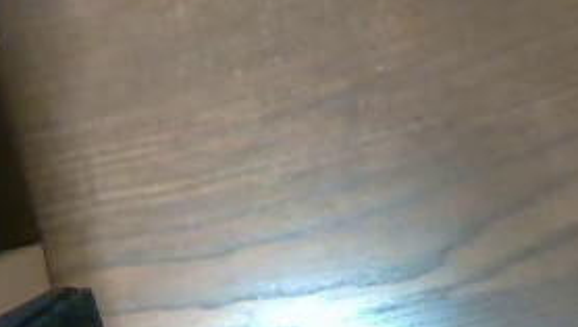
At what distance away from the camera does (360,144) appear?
0.339 meters

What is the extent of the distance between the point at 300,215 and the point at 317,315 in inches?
2.03

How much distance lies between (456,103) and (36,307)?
0.262m

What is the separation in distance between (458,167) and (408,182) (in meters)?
0.026

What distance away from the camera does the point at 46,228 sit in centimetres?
38.4

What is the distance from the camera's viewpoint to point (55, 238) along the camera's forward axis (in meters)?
0.384

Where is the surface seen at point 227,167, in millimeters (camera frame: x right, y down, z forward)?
(-29, 1, 357)

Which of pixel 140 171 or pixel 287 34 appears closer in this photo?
pixel 287 34

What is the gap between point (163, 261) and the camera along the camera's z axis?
372 mm

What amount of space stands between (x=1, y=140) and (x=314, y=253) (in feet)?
0.572

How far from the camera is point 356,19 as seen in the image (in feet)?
1.089

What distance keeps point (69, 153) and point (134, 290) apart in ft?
0.257

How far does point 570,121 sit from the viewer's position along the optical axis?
0.313 metres

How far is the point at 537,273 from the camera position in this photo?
326mm

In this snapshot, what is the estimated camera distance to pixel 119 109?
367 millimetres

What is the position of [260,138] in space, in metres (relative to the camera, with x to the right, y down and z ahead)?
(-0.013, -0.013, 0.351)

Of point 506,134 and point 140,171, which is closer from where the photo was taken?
point 506,134

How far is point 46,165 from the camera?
1.247ft

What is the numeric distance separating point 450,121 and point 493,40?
0.046 metres

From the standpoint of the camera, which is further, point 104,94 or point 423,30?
point 104,94

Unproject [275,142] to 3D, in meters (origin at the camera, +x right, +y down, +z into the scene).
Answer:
(-0.005, -0.011, 0.350)
